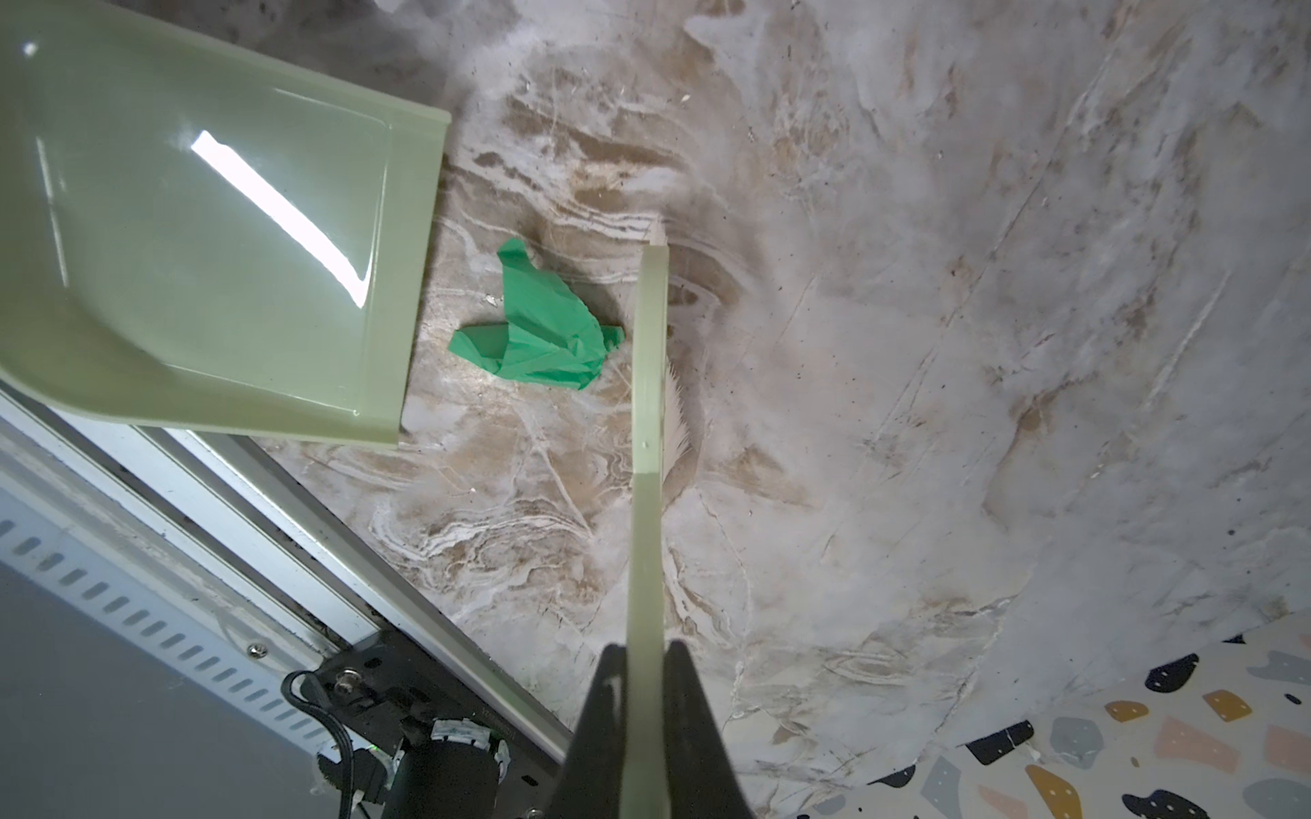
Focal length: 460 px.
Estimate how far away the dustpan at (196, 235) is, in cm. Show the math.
Real size ≈ 12.8 cm
Opposite edges: (166, 426), (227, 44)
Size in the image = √((227 - 166)² + (426 - 44)²) = 387 px
Distance = focal length × real size / size in the image = 460 × 12.8 / 387 = 15.2 cm
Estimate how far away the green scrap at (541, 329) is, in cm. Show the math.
Real size ≈ 4.2 cm
Opposite edges: (513, 381), (566, 285)
Size in the image = √((566 - 513)² + (381 - 285)²) = 110 px
Distance = focal length × real size / size in the image = 460 × 4.2 / 110 = 17.6 cm
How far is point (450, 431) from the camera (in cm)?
21.5
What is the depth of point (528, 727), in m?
0.31
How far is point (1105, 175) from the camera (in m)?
0.19
